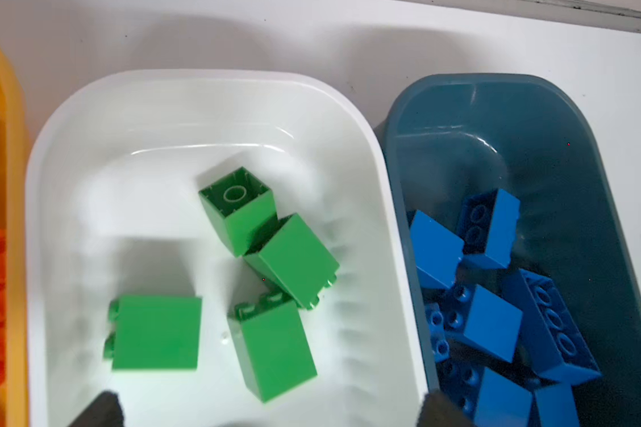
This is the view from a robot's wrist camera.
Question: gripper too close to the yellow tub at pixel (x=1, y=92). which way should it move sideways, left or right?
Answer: Right

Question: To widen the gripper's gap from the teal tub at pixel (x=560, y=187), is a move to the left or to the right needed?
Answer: Left

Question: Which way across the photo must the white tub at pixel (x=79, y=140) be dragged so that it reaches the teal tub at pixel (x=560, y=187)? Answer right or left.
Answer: Right

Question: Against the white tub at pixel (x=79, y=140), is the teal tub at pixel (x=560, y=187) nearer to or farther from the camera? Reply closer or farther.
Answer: Farther

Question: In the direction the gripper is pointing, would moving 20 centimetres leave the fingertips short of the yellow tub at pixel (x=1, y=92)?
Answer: No

